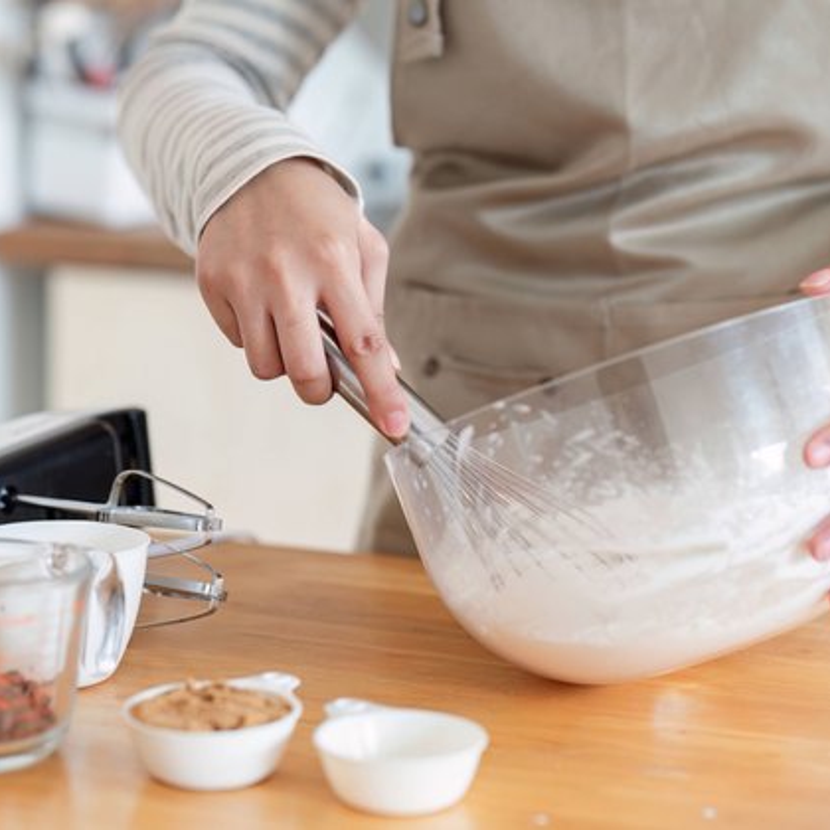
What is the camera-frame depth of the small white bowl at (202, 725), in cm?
74.1
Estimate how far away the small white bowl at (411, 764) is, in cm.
73.8
